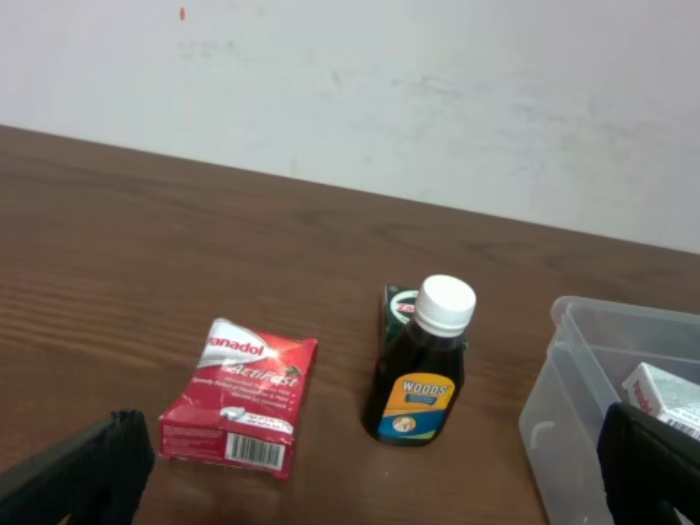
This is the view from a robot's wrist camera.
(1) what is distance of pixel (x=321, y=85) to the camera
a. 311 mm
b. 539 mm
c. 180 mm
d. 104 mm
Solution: b
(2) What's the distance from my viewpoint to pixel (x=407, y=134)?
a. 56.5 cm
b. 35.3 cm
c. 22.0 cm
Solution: a
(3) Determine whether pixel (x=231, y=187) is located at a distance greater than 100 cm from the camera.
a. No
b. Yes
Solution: a
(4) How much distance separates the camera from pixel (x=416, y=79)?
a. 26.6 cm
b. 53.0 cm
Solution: b
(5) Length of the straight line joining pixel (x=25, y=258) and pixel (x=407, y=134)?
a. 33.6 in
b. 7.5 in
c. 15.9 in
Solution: c
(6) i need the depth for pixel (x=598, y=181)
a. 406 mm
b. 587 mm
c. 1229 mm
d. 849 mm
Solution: b
